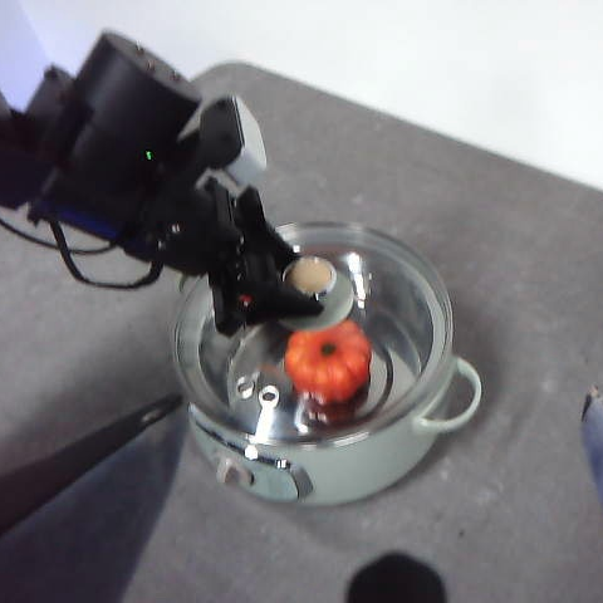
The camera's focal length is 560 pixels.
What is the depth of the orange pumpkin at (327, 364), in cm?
52.0
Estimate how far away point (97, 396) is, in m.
0.599
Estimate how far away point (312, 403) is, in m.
0.549
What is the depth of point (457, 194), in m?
0.802
